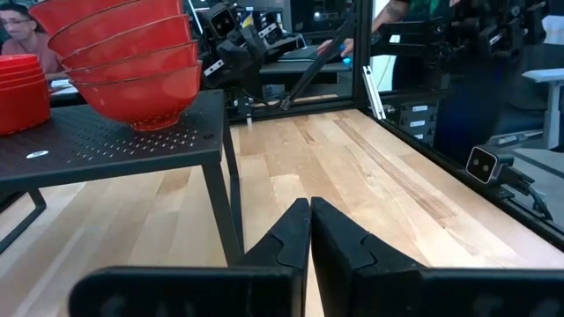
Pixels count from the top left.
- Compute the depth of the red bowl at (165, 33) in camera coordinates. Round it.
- 24 centimeters
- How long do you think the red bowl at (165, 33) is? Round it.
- 10 centimeters
